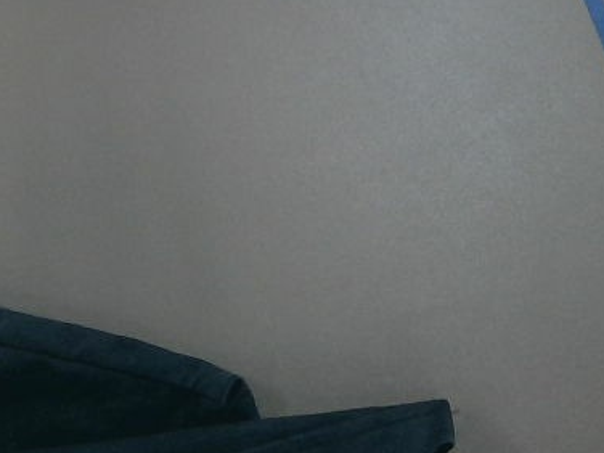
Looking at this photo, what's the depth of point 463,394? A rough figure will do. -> 31 cm
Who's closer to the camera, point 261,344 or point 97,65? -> Point 261,344
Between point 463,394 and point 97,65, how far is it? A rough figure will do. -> 25 cm
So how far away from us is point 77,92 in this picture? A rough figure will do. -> 39 cm
